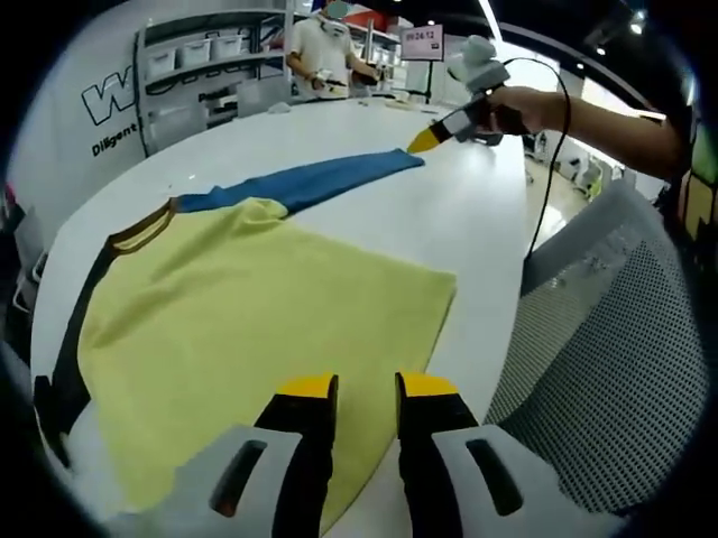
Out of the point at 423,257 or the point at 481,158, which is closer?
the point at 423,257

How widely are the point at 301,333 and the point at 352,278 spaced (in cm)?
6.6

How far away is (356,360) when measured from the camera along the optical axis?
15.3 cm

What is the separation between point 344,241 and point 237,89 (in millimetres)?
2280

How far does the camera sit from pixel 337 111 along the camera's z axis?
34.27 inches

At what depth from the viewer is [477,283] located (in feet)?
0.692

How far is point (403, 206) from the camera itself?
297 mm

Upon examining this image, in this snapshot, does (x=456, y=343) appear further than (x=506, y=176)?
No

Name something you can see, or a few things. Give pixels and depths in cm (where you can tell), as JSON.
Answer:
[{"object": "white table", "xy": [470, 213], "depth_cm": 30.3}, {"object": "grey mesh chair", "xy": [605, 359]}, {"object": "brown collar", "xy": [140, 229]}, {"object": "yellow garment", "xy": [258, 303], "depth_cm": 17.7}]

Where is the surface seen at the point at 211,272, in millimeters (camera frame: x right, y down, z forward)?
(-146, 4, 193)

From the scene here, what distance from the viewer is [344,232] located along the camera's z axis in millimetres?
250

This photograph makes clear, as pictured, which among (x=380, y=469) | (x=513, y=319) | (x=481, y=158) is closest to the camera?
(x=380, y=469)

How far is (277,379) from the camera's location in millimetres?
137

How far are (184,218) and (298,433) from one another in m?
0.321

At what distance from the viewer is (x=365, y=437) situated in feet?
0.381

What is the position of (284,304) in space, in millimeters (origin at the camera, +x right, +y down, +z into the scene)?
(-63, 28, 179)

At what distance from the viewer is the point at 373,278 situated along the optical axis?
205 millimetres

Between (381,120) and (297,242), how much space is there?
0.732m
